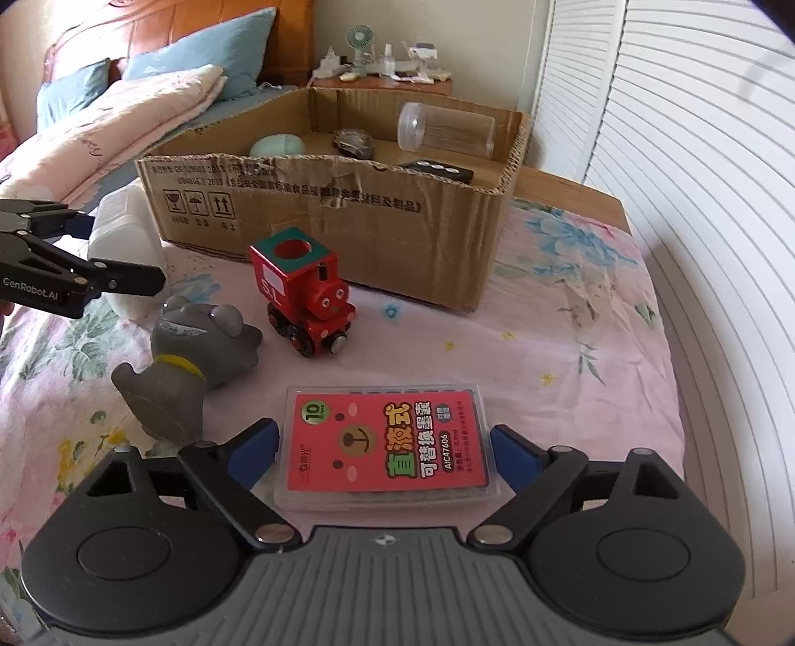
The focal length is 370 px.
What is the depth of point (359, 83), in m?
0.96
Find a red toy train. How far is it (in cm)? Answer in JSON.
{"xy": [310, 310], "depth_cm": 16.9}
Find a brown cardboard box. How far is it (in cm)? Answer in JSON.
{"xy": [404, 232], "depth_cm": 17.7}
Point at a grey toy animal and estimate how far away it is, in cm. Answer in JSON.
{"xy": [202, 344], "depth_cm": 14.6}
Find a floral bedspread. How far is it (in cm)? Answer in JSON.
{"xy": [564, 348], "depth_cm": 19.0}
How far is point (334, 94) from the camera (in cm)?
35.2
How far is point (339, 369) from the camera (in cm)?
18.1
